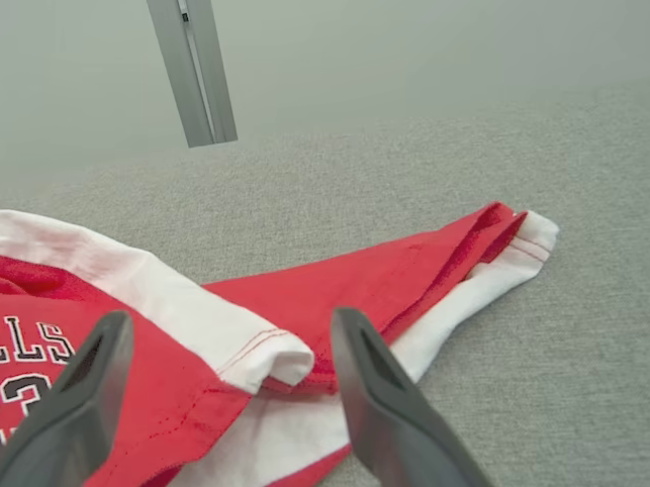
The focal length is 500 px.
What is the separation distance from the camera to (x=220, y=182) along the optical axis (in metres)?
0.35

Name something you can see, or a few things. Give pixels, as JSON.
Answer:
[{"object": "garment", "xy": [132, 347]}]

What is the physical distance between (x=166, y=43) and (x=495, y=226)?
55.5 cm

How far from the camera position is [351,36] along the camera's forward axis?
65.5 cm

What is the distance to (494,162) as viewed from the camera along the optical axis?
1.073ft

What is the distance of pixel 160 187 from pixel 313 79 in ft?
1.26

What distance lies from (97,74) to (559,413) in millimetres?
674

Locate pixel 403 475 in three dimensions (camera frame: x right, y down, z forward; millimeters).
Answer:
(11, 33, 73)

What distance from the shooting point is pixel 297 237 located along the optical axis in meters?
0.28

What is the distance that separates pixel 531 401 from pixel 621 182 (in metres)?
0.16

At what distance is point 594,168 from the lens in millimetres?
311

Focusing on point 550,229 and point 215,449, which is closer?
point 215,449

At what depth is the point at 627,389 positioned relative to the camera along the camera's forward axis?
0.19 metres

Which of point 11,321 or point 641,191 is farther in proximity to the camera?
point 641,191

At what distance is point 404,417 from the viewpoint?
3.17 inches

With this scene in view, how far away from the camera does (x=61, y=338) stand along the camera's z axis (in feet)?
0.58

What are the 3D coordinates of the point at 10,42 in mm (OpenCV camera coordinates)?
(-418, -275, 620)

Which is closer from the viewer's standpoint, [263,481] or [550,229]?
[263,481]
